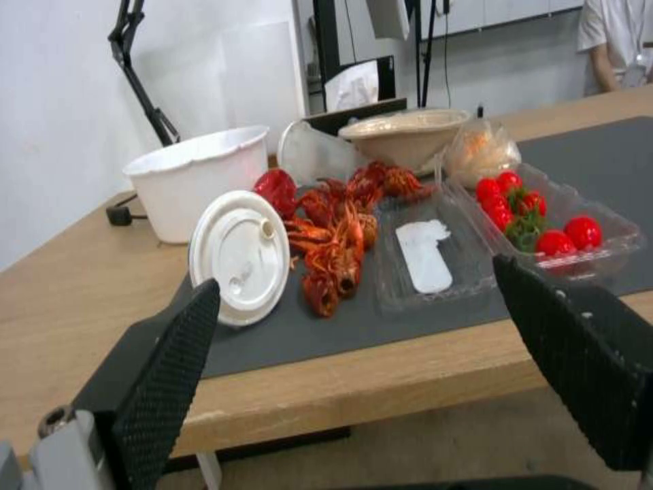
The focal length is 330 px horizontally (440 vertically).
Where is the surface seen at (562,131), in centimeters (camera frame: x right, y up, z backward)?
(42.2, 16.3, -59.2)

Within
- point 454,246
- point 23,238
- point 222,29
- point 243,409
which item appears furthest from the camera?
point 23,238

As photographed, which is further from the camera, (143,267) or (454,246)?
(143,267)

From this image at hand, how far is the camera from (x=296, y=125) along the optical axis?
549 millimetres

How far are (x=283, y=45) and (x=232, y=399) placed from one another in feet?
2.022

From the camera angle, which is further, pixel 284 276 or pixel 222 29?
pixel 222 29

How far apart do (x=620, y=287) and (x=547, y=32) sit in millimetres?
3243

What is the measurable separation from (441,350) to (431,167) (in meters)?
0.331

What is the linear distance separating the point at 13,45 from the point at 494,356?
1.006 meters

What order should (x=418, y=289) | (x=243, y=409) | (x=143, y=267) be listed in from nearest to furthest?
(x=243, y=409), (x=418, y=289), (x=143, y=267)

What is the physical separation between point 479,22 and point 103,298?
2734 mm

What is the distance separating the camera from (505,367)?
21.2 centimetres

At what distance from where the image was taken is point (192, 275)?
0.251m

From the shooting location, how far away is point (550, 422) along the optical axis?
3.362 feet

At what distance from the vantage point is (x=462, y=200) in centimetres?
37.1

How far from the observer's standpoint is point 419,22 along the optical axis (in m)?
2.279

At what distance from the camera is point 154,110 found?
25.54 inches

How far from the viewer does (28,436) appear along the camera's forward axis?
0.748 feet

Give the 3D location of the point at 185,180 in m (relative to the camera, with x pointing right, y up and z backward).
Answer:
(-0.184, 0.068, -0.424)

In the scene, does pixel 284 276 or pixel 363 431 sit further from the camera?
pixel 363 431

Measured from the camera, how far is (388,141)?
0.488 meters

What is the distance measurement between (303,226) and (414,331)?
189 millimetres

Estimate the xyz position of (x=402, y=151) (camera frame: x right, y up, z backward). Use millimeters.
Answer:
(110, 111, -492)
